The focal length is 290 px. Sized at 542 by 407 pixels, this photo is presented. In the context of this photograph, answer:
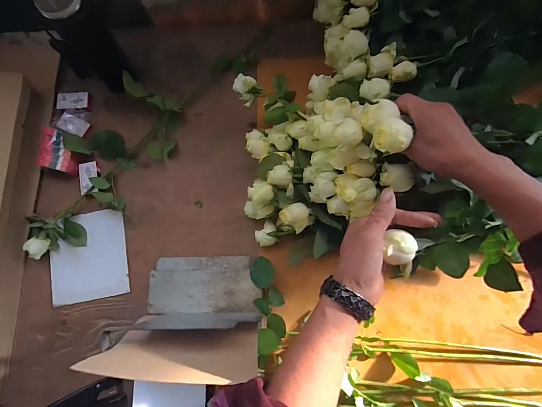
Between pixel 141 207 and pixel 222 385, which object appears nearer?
pixel 222 385

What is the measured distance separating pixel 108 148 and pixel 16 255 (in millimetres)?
273

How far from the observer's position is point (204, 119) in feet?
2.067

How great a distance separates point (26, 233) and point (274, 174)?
0.523 meters

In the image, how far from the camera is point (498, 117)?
43.6 centimetres

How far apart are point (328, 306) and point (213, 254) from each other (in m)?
0.323

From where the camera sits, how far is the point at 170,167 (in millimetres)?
619

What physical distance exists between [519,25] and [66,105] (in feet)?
2.951

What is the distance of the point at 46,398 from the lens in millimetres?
514

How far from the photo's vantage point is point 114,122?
62.7 centimetres

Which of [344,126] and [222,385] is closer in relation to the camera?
[222,385]

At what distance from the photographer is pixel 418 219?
13.48 inches

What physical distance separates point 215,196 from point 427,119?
41.3 centimetres

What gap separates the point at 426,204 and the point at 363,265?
0.205 m

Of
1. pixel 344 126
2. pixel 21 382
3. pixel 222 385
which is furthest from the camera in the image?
pixel 21 382

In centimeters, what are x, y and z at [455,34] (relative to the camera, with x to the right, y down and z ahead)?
(33.4, -30.7, 53.5)

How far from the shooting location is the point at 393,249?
33.8 cm

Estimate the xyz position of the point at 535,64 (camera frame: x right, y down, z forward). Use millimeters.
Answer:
(493, -261, 557)

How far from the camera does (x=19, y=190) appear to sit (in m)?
0.557

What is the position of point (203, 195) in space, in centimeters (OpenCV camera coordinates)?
(-14.6, -1.8, 61.3)

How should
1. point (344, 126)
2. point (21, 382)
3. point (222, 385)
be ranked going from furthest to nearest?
point (21, 382) > point (344, 126) > point (222, 385)

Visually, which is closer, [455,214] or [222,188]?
[455,214]

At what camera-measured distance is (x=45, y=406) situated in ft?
1.669
